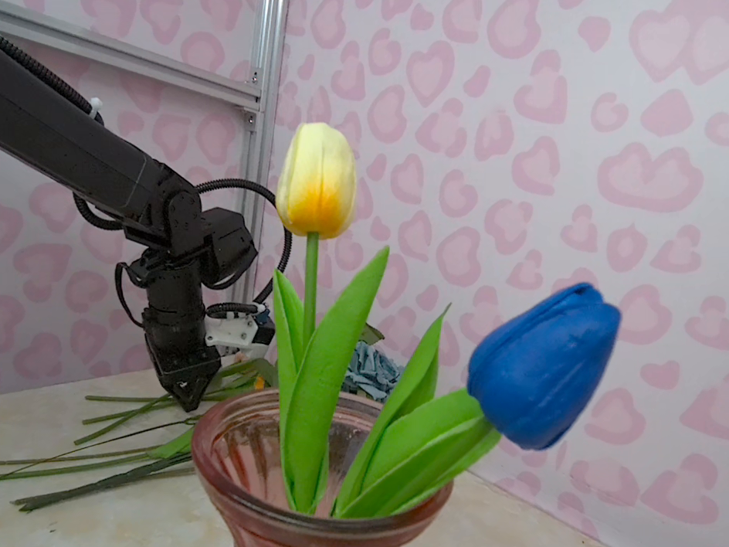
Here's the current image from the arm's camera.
toward the blue tulip @ <537, 364>, the camera-relative depth direction for the yellow tulip @ <316, 183>: closer
The answer for where the yellow tulip @ <316, 183> is vertically in the image relative to the blue tulip @ <537, 364> is up.
The side of the image the blue tulip @ <537, 364> must move toward to reach the yellow tulip @ <316, 183> is the left.
